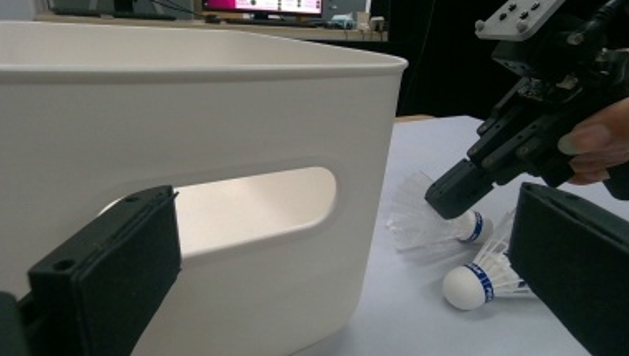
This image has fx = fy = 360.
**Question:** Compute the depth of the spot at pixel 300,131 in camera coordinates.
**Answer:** Roughly 13.0 centimeters from the viewpoint.

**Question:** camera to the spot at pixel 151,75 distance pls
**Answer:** I'd say 9.6 centimeters.

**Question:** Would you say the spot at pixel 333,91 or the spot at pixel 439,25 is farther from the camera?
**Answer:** The spot at pixel 439,25 sits farther back.

